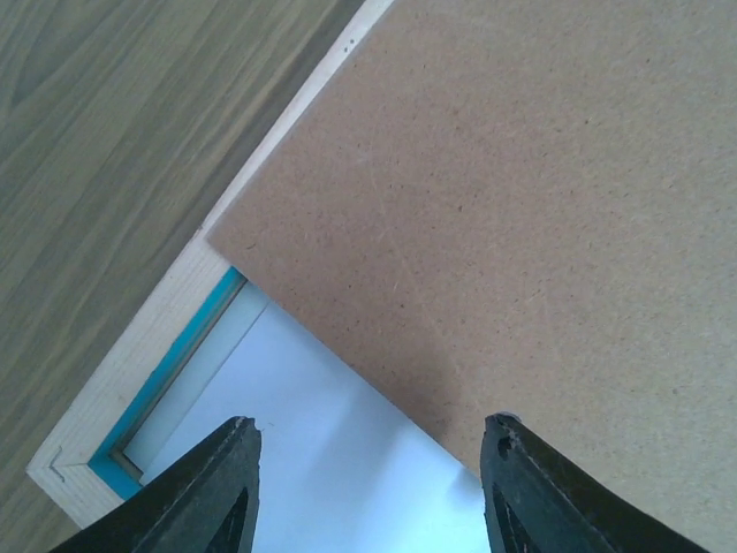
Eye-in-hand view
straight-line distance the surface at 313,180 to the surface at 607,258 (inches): 3.0
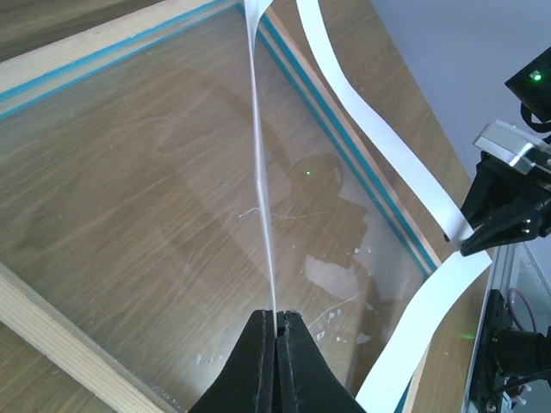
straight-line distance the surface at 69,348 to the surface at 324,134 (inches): 12.0
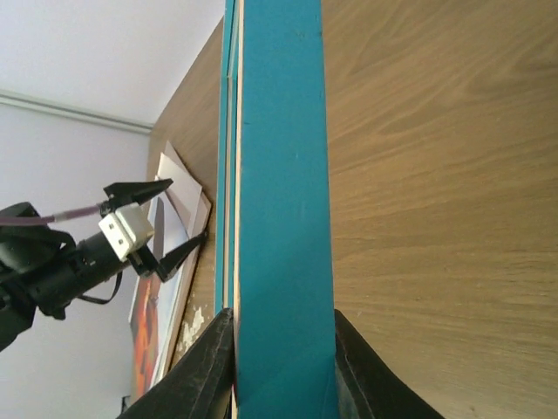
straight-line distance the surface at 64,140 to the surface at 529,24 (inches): 39.1
